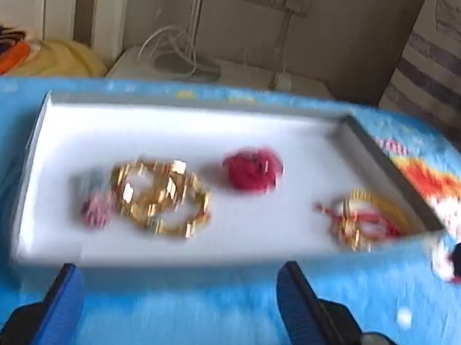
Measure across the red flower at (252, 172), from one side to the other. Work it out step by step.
Physical size ≈ 3.2 cm
Edge pixels: (251, 149), (254, 192)
Size in the image = sqrt((254 - 251)^2 + (192 - 149)^2) = 43 px
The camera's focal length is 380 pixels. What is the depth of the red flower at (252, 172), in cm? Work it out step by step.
Depth = focal length * physical size / size in the image = 380 * 3.2 / 43 = 28.3 cm
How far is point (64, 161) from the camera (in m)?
0.260
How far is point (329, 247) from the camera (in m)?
0.240
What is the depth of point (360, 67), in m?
0.879
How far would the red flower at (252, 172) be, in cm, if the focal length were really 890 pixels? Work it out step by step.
Depth = focal length * physical size / size in the image = 890 * 3.2 / 43 = 66.2 cm
